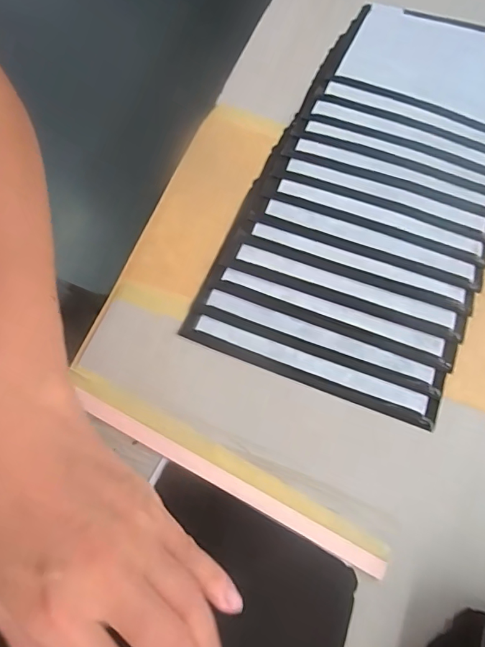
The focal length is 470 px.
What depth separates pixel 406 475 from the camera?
283 millimetres

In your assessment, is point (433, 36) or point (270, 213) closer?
point (270, 213)

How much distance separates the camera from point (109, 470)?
222mm

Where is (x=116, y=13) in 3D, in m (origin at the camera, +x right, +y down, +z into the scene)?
(-0.603, -1.482, 2.255)

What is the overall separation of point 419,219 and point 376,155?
0.064 m

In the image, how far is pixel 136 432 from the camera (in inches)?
11.13

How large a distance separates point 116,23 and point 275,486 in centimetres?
262.4

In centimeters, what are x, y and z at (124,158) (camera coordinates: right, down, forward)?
(-64.4, -90.2, 257.1)

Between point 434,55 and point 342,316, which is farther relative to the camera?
point 434,55

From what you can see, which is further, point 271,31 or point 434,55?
point 271,31

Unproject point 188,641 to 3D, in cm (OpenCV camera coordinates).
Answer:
(-2.3, 13.7, 20.2)

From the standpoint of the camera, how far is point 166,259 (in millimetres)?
336

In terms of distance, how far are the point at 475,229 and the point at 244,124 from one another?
0.656 feet

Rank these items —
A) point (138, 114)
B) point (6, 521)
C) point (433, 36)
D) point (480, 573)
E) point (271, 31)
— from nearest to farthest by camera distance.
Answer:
point (6, 521)
point (480, 573)
point (433, 36)
point (271, 31)
point (138, 114)

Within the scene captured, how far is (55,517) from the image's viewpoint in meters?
0.194

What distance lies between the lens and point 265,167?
1.213 feet

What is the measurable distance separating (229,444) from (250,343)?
0.219 ft

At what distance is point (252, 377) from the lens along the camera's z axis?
30.4 centimetres

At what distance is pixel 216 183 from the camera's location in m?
0.366

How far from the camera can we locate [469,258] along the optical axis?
338 millimetres

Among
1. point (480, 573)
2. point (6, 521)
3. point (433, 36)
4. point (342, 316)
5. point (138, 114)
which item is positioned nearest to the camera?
point (6, 521)

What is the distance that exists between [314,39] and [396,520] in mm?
898

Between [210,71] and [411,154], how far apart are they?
2.308 metres
